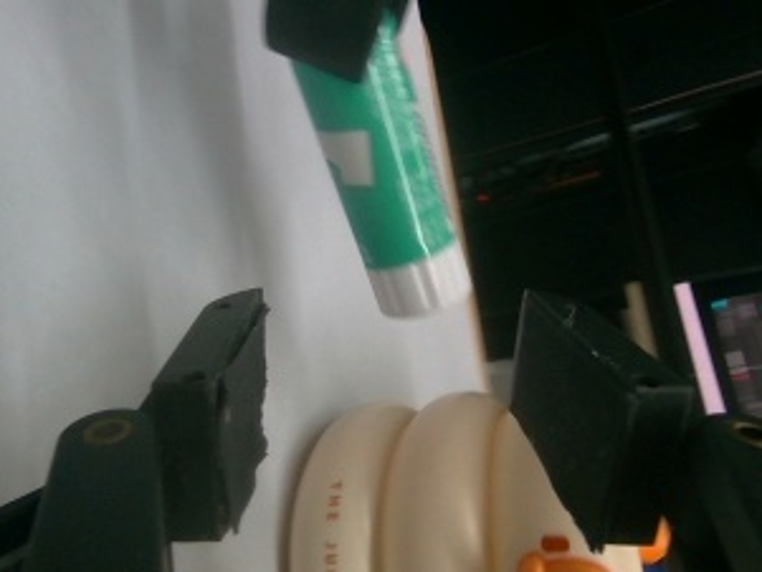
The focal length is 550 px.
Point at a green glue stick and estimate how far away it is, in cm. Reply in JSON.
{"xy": [365, 112], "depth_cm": 12.0}
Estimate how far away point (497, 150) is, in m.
1.39
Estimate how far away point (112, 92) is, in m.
0.15
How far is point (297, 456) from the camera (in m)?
0.19
